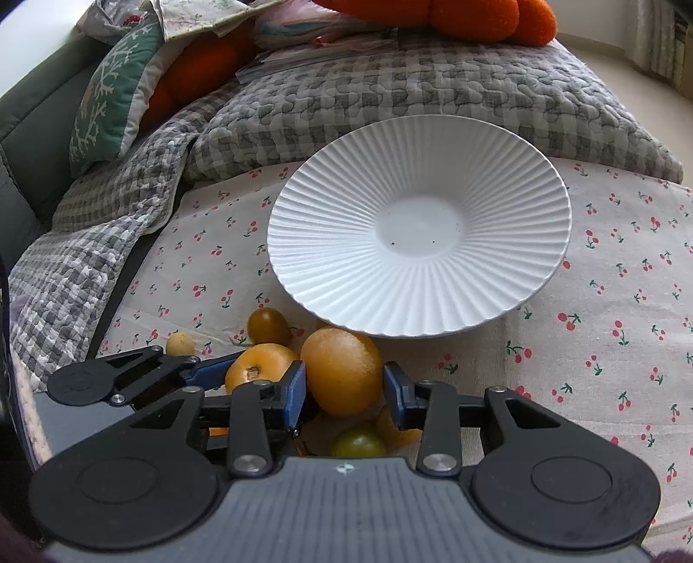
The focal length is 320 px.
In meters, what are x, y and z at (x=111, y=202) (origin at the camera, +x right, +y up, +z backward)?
(-0.363, 0.143, -0.391)

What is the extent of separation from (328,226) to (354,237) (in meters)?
0.021

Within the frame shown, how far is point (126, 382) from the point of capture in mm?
144

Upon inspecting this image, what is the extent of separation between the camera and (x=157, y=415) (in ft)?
0.239

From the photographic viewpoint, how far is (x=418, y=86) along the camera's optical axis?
0.861ft

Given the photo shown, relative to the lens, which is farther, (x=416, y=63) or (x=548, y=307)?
(x=416, y=63)

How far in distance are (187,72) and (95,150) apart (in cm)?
20.6

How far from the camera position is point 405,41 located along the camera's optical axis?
12.65 inches

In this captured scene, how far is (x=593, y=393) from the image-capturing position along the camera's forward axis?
0.143 meters

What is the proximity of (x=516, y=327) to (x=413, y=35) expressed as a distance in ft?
1.329

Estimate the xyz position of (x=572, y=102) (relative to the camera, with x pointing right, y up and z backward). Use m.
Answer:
(0.218, 0.183, -0.207)

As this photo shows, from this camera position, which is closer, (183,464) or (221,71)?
(183,464)

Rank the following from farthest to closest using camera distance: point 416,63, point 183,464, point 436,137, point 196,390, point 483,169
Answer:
1. point 416,63
2. point 436,137
3. point 483,169
4. point 196,390
5. point 183,464

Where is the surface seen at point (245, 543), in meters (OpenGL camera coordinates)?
(-0.015, -0.038, -0.036)

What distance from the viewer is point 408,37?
1.078ft

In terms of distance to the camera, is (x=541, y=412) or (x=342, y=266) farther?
(x=342, y=266)

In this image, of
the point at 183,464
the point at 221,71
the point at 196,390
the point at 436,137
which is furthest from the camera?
the point at 221,71

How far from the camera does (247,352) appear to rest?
7.00 inches

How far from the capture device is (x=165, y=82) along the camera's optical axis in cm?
40.5

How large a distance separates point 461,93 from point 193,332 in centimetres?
32.6

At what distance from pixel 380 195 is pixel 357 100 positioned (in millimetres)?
120

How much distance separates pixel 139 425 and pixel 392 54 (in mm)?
415

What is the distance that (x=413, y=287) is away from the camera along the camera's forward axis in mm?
190
